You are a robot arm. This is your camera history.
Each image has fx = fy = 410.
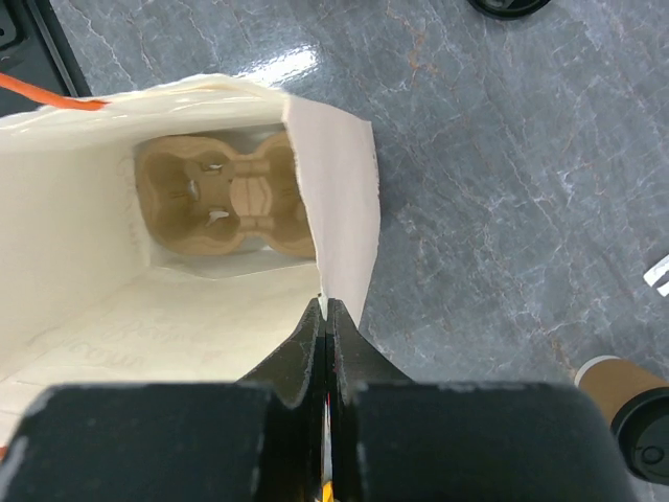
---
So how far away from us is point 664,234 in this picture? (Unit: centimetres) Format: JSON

{"answer_cm": 39.6}

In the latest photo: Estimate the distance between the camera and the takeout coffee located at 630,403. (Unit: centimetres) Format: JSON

{"answer_cm": 34.4}

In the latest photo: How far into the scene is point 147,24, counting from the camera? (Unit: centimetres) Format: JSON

{"answer_cm": 37.6}

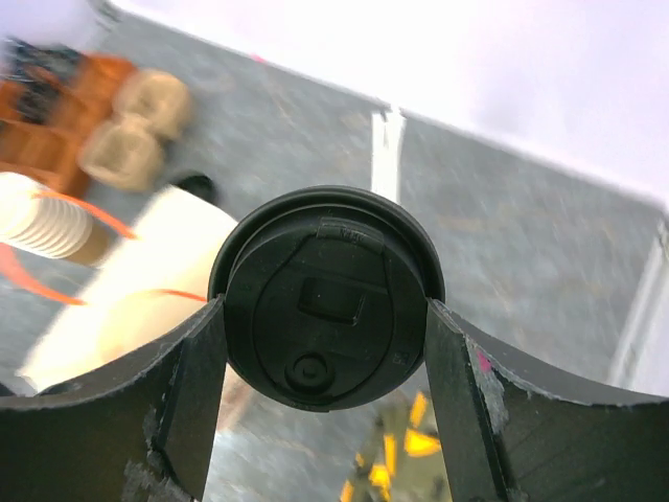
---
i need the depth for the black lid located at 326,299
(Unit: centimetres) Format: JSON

{"answer_cm": 14.5}

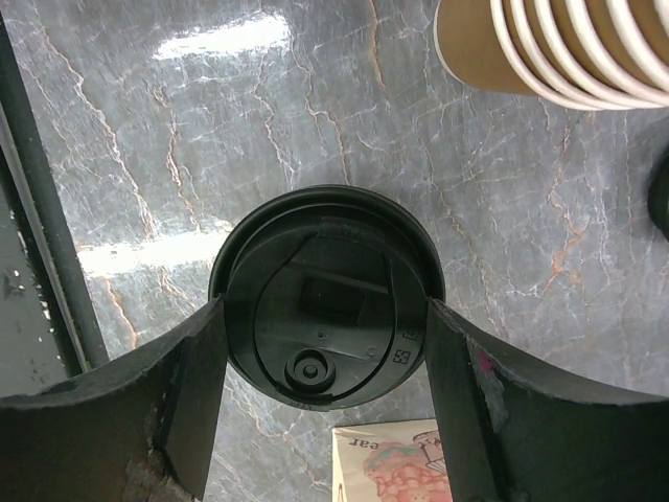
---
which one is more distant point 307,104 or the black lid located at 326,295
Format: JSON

{"answer": "point 307,104"}

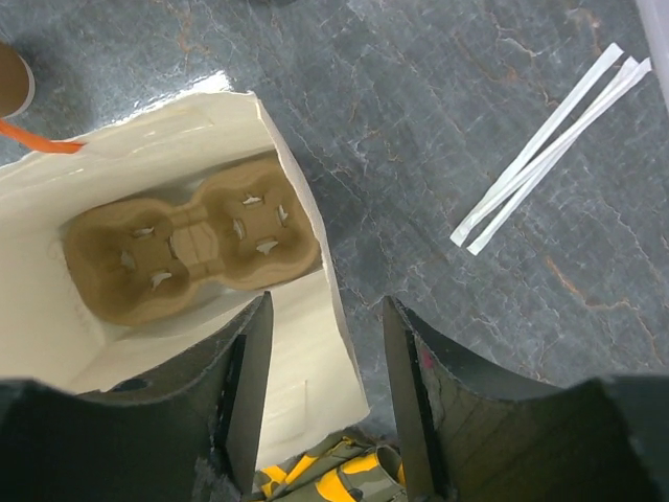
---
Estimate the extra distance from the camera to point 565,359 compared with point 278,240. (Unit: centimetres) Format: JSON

{"answer_cm": 7.0}

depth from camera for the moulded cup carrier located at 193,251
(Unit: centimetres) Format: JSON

{"answer_cm": 36.3}

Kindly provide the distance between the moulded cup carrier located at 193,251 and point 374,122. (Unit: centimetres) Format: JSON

{"answer_cm": 20.6}

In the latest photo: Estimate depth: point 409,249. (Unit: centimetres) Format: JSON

{"answer_cm": 41.1}

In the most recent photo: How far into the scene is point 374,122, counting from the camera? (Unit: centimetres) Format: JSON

{"answer_cm": 38.9}

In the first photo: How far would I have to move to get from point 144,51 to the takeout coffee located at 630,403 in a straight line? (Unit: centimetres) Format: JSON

{"answer_cm": 53.6}

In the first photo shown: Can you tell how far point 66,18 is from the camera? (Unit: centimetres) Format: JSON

{"answer_cm": 37.8}

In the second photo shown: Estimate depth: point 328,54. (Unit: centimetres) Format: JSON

{"answer_cm": 70.4}

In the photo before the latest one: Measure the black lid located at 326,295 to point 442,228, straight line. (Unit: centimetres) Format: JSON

{"answer_cm": 13.4}

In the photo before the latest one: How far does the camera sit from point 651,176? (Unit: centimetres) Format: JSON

{"answer_cm": 26.2}

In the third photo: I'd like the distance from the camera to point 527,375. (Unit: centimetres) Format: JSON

{"answer_cm": 8.1}

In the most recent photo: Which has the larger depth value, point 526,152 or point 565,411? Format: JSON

{"answer": "point 526,152"}

